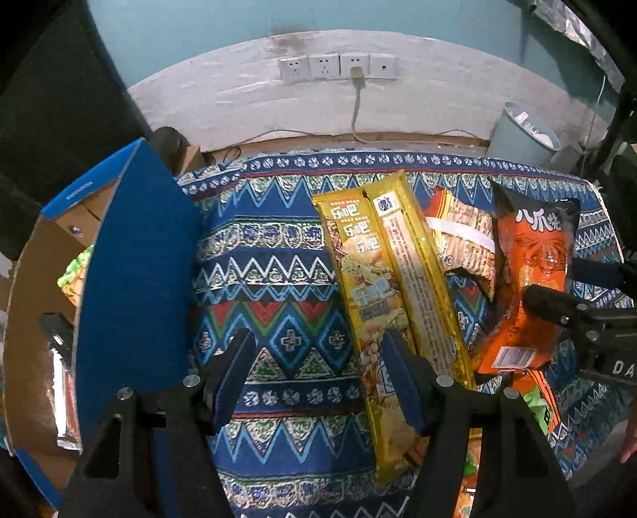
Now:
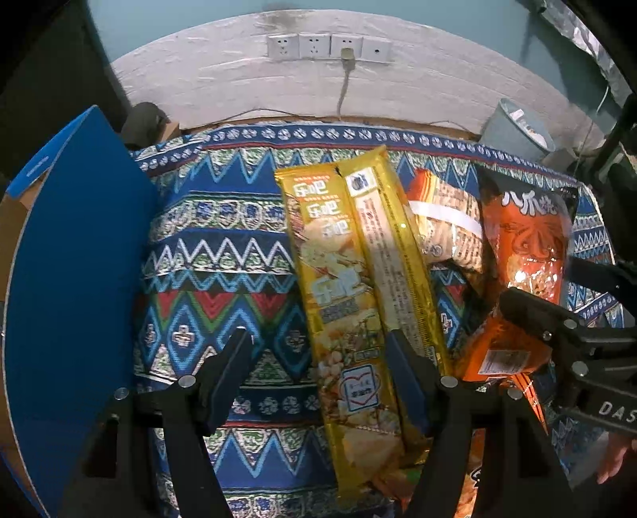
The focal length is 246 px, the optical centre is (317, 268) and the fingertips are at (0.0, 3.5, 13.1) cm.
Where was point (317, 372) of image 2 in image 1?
[359, 361]
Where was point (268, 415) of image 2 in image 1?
[315, 405]
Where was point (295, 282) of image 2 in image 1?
[334, 291]
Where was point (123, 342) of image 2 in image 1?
[177, 348]
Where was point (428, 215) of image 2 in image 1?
[442, 230]
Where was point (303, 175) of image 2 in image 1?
[337, 200]
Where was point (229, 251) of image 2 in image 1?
[276, 266]
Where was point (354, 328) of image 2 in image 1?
[387, 324]
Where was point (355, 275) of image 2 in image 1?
[386, 282]
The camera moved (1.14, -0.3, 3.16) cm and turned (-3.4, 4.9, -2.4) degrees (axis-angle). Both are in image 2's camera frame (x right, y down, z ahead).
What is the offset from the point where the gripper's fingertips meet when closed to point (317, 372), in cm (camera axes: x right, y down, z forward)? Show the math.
Match in image 1: (359, 361)
Lens distortion: small
With the camera's turn undone = (359, 361) rotated by (3.4, -4.9, 2.4) degrees = (333, 345)
Shift in y = 345 - 372 = -27 px
Pixels from centre = 345 - 268 = 77 px
Depth = (focal length × move down - pixels from centre × move ahead) / shift = (246 × (-0.3) - 77 × 3.16) / (-27) = (-73.8 - 243.32) / (-27) = -317.12 / (-27) = 11.7 cm
Right of the camera ≈ 0.0 cm
Down from the camera ≈ 5.3 cm
From the fingertips = (right, down, depth) - fingertips = (0.0, 5.3, 11.7) - (0.0, 3.5, 13.1) = (0.0, 1.8, -1.4) cm
If I closed now, would that point be between the fingertips? maybe
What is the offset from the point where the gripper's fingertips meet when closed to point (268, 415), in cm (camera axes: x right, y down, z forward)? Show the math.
Match in image 1: (315, 405)
Lens distortion: too large to triangulate
Depth by eye ≈ 13.1 cm
Right of the camera ≈ -3.0 cm
Down from the camera ≈ 9.1 cm
From the fingertips = (right, down, depth) - fingertips = (-3.0, 9.1, 13.1) - (0.0, 3.5, 13.1) = (-3.0, 5.6, 0.0) cm
If I closed now, would that point be between the fingertips? no
